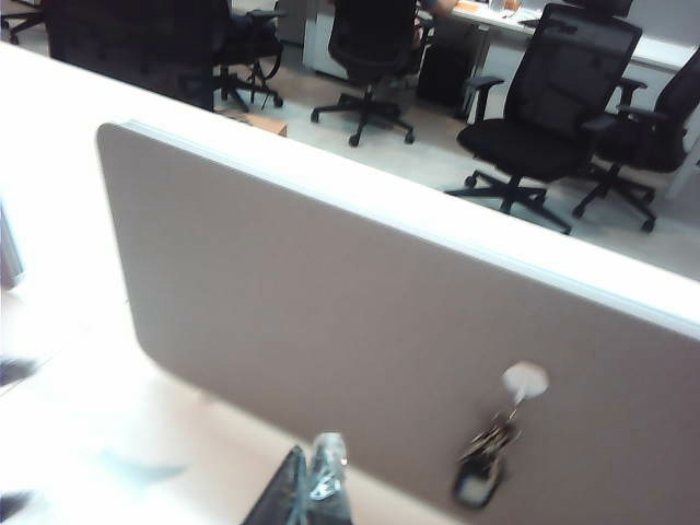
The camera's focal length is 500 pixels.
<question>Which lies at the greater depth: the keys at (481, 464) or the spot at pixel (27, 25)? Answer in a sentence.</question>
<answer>In this photo, of the keys at (481, 464) and the spot at pixel (27, 25), the more distant one is the spot at pixel (27, 25).</answer>
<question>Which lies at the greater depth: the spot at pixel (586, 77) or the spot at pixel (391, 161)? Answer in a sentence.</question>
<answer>In this photo, of the spot at pixel (586, 77) and the spot at pixel (391, 161), the more distant one is the spot at pixel (391, 161).</answer>
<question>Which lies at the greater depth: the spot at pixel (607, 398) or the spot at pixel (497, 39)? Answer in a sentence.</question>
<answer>In this photo, of the spot at pixel (607, 398) and the spot at pixel (497, 39), the more distant one is the spot at pixel (497, 39).</answer>
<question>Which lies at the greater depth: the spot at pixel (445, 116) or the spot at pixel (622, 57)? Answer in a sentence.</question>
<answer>In this photo, of the spot at pixel (445, 116) and the spot at pixel (622, 57), the more distant one is the spot at pixel (445, 116).</answer>
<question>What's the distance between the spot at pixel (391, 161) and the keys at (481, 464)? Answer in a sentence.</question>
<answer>distance from the spot at pixel (391, 161) to the keys at (481, 464) is roughly 2.5 metres</answer>
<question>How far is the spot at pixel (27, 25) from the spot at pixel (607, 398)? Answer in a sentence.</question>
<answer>Between the spot at pixel (27, 25) and the spot at pixel (607, 398), the distance is 4.5 metres.</answer>
